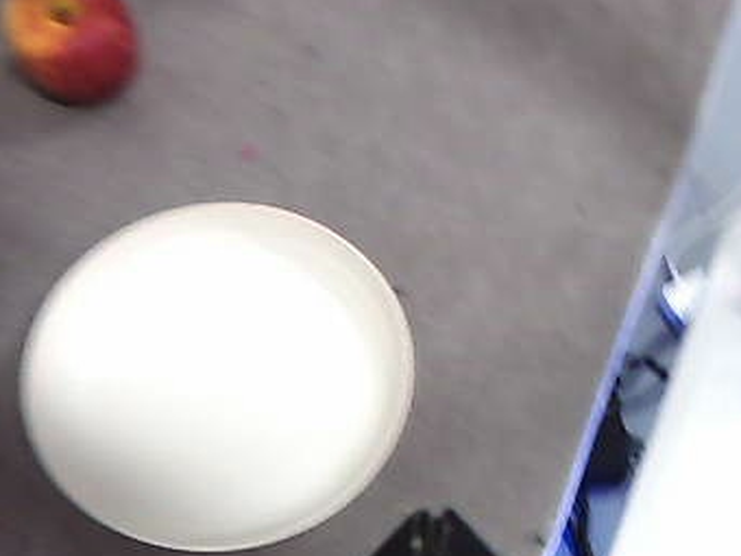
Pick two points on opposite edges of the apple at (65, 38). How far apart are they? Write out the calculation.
True size ≈ 7.0 cm
Edges: (12, 47), (133, 28)
Apparent size = √((133 - 12)² + (47 - 28)²) = 122 px
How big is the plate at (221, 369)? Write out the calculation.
True size ≈ 20.7 cm
Edges: (22, 377), (412, 377)
Apparent size = 412 - 22 = 390 px
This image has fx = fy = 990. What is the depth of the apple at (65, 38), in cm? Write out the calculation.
Distance = focal length · true size / apparent size = 990 · 7.0 / 122 = 56.8 cm
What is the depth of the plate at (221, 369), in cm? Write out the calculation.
Distance = focal length · true size / apparent size = 990 · 20.7 / 390 = 52.5 cm
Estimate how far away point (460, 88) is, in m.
0.644
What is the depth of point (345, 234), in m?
0.593
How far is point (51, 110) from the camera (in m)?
0.625
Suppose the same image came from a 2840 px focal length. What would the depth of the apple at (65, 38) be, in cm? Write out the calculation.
Distance = focal length · true size / apparent size = 2840 · 7.0 / 122 = 163.0 cm
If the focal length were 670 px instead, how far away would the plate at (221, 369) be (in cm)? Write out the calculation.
Distance = focal length · true size / apparent size = 670 · 20.7 / 390 = 35.6 cm
